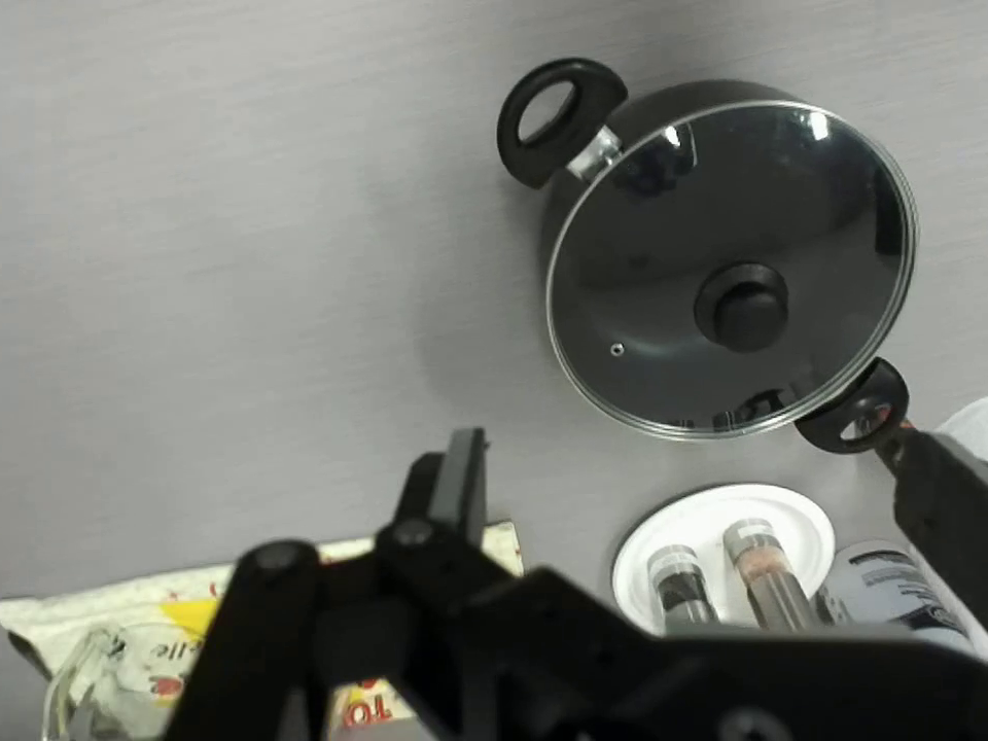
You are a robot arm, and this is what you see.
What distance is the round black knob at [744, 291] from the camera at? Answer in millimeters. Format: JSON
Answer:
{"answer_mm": 465}
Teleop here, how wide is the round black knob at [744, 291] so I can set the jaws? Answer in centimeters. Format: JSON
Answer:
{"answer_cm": 5.6}
